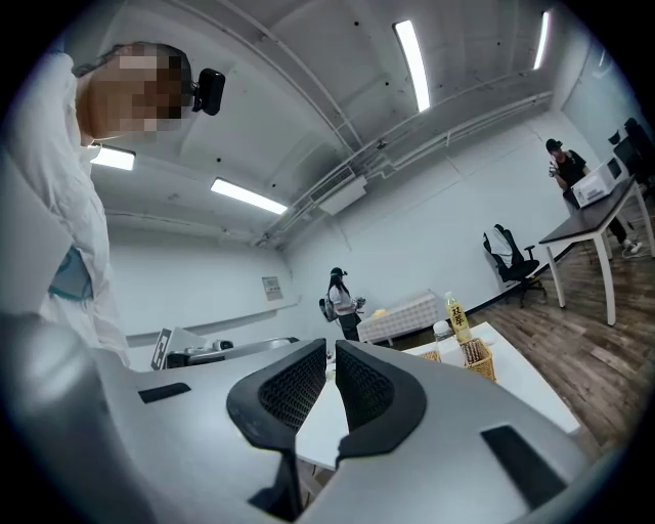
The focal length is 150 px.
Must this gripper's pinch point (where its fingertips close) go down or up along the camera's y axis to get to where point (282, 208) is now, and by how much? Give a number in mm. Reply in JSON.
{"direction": "up", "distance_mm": 922}

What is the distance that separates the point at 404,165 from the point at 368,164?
0.617 metres

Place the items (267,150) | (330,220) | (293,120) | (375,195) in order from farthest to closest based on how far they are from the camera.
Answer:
(330,220)
(375,195)
(267,150)
(293,120)

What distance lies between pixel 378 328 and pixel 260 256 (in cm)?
287.1

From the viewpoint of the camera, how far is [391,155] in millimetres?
2354

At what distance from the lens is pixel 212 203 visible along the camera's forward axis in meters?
2.120

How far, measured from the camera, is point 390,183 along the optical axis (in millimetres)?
2726

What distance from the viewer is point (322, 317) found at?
10.870ft

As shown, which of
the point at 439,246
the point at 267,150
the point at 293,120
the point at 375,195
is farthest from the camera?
the point at 375,195

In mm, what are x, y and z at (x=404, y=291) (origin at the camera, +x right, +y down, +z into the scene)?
(1353, 501, 2527)

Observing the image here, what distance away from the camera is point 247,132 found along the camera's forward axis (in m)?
1.513

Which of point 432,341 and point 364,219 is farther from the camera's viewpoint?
point 364,219

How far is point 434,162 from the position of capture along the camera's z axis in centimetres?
228.7

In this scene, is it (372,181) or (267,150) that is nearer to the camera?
(267,150)

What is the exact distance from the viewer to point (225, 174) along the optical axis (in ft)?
6.108

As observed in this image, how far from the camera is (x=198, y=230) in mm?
2260

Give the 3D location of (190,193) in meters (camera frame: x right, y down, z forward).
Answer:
(-2.065, -1.039, 1.755)

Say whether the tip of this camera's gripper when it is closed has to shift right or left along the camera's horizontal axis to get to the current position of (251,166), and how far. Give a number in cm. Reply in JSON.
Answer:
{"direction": "left", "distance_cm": 115.8}

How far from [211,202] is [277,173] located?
47.55 inches

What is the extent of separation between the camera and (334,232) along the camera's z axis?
3.315 m

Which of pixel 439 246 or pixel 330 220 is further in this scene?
pixel 330 220

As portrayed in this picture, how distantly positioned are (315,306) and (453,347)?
3.283 metres

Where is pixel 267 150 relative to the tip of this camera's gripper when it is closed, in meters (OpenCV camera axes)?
(-0.877, -1.697, 1.784)

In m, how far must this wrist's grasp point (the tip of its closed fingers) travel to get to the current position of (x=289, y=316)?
3.516

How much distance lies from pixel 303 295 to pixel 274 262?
3.474 feet

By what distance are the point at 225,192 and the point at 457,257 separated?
351.1 centimetres

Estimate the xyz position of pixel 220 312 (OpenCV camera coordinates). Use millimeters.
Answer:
(-1781, 830, 2197)
